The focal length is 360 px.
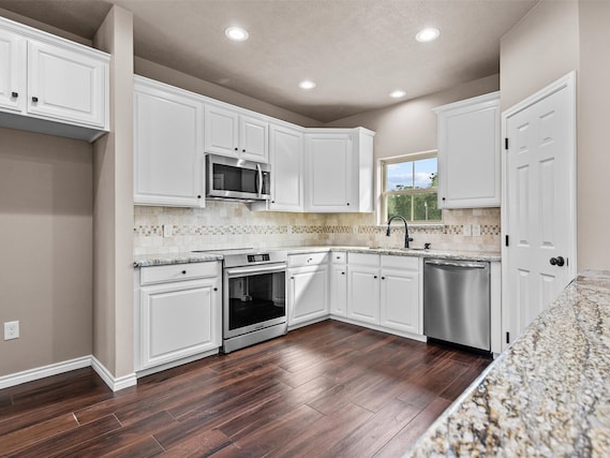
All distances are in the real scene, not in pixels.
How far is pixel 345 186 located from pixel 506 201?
1.99 m

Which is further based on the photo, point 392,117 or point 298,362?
point 392,117

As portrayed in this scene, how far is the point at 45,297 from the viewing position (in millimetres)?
2798

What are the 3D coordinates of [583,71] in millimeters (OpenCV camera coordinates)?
(1690, -955, 2109)

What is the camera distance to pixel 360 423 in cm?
208

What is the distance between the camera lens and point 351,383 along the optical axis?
8.55 feet

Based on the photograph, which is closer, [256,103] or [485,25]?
[485,25]

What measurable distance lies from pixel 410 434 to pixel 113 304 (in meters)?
2.16

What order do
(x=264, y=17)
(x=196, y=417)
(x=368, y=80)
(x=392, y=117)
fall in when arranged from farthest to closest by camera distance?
(x=392, y=117)
(x=368, y=80)
(x=264, y=17)
(x=196, y=417)

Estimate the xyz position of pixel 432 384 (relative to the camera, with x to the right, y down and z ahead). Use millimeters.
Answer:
(934, 1137, 2572)

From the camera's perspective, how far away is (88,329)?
2.99 meters

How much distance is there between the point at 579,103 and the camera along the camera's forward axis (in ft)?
6.93

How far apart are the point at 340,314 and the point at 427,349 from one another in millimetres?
1158

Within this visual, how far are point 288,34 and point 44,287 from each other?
279 centimetres

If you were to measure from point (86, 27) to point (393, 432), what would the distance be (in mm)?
3617

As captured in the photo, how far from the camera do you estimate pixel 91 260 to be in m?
3.01

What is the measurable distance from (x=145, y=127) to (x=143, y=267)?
1168 millimetres

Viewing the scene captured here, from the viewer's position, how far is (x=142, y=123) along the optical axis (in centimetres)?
296

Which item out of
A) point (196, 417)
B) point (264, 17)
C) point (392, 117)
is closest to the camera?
point (196, 417)

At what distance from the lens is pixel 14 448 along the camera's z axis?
191 centimetres

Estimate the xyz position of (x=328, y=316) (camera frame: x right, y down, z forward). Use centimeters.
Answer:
(29, 107, 432)

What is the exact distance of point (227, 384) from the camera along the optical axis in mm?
2617

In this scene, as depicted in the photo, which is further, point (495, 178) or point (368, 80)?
point (368, 80)
